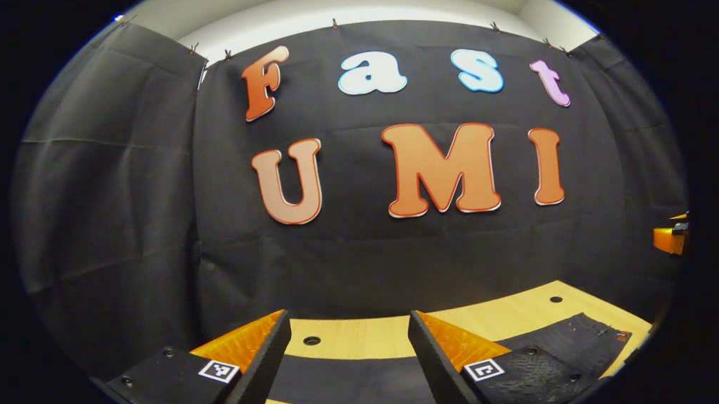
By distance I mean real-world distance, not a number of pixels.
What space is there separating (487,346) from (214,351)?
5.12 inches

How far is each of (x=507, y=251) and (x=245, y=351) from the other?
28.78 inches

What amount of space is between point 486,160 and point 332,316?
0.719m

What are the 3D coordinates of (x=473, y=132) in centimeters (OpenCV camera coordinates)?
(31.4, -22.3, 54.8)

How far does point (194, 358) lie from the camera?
0.052 metres

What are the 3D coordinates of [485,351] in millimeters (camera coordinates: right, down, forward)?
(60, 76, 70)

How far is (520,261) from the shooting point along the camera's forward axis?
1.908ft

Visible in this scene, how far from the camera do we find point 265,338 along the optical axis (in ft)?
0.300

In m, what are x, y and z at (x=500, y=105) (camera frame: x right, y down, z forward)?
(0.410, -0.326, 0.513)

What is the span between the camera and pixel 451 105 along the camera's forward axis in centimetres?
55.2

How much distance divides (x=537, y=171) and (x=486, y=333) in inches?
20.86

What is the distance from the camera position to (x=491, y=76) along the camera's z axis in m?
0.497

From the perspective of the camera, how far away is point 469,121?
1.797 ft

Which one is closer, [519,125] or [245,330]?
[245,330]

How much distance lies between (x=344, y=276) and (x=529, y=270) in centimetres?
62.6

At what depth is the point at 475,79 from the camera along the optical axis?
1.689ft

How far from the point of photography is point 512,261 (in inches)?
23.08

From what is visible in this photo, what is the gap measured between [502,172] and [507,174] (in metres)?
0.016

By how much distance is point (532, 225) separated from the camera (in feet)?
1.808
